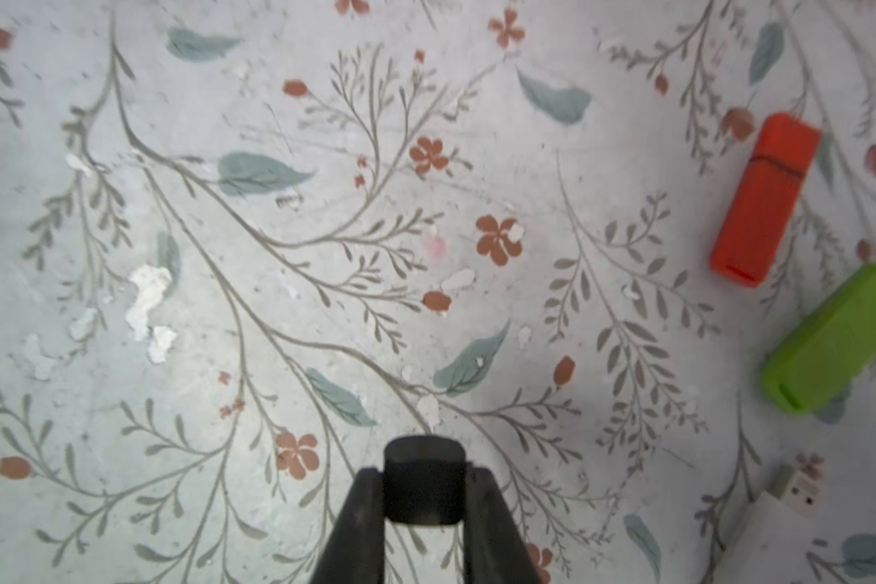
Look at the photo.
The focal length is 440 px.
A person stands in front of the camera, facing it. Which of their hands, right or left, is farther from the orange stick at (764, 201)?
right
In Hebrew reading order, which of the little black cap at (423, 502) or the orange stick at (764, 201) would be read first?
the orange stick
When pixel columns are numbered from the left, which object has the smaller column index, the green stick at (838, 341) or the little black cap at (423, 502)?
the little black cap
If I push the green stick at (838, 341) from its left side, will it move toward the centre or away from the centre of the photo?
away from the centre
